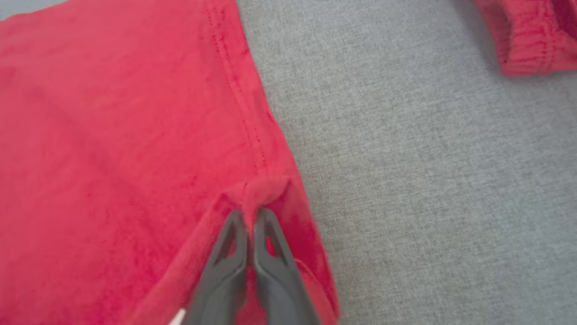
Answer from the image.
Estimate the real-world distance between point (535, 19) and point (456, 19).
Point (456, 19) lies at a distance from point (535, 19) of about 4.5cm.

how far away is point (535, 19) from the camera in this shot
The distance from the camera to point (535, 19) comes out to 14.1cm.

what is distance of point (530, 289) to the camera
Relative to the camera, point (530, 289) sits at a depth of 11.8cm.

